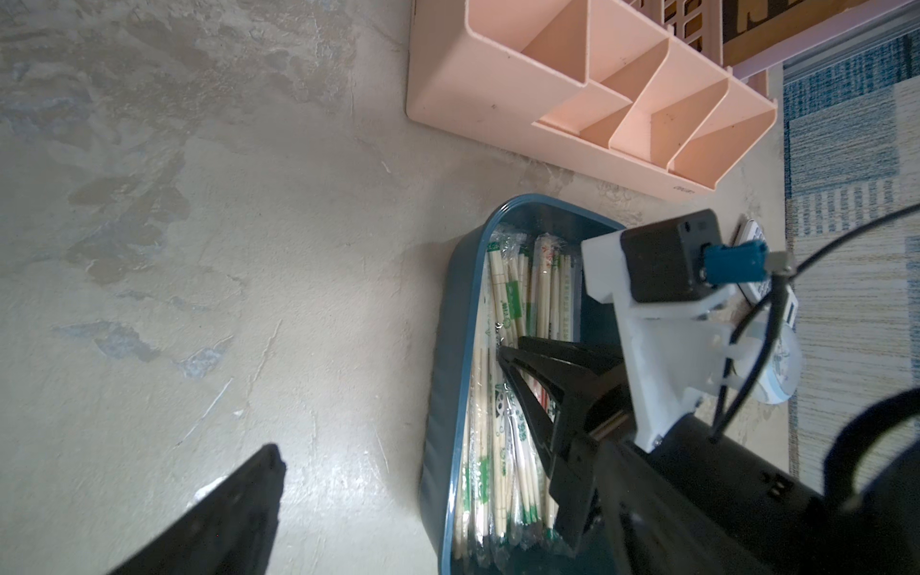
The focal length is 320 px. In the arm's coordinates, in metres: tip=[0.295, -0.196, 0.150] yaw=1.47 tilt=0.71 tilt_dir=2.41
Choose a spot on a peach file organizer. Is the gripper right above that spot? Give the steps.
Peach file organizer: at (567, 82)
Spot straight below the gripper: (355, 376)
Offset right in the image ≈ 0.092 m
Offset up in the image ≈ 0.159 m
Image right, in the arm's axes = (cos(yaw), sin(yaw)) = (cos(1.47), sin(1.47)) = (0.101, 0.995)
Image up, in the arm's axes = (-sin(yaw), cos(yaw)) = (-0.995, 0.101)
Move = offset right × image right + offset up × image up = 0.092 × (0.101, 0.995) + 0.159 × (-0.995, 0.101) = (-0.149, 0.108) m
New position = tip + move = (0.295, -0.196) + (-0.149, 0.108) = (0.146, -0.088) m
Distance to move = √((-0.149)² + 0.108²) = 0.184 m
Lined up (within 0.02 m)? 0.184 ≥ 0.02, so no
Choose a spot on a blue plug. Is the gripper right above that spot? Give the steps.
Blue plug: at (733, 264)
Spot straight below the gripper: (355, 376)
Offset right in the image ≈ 0.103 m
Offset up in the image ≈ 0.057 m
Image right, in the arm's axes = (cos(yaw), sin(yaw)) = (cos(1.47), sin(1.47)) = (0.101, 0.995)
Image up, in the arm's axes = (-sin(yaw), cos(yaw)) = (-0.995, 0.101)
Move = offset right × image right + offset up × image up = 0.103 × (0.101, 0.995) + 0.057 × (-0.995, 0.101) = (-0.046, 0.108) m
New position = tip + move = (0.295, -0.196) + (-0.046, 0.108) = (0.249, -0.088) m
Distance to move = √((-0.046)² + 0.108²) = 0.117 m
Lined up (within 0.02 m)? 0.117 ≥ 0.02, so no
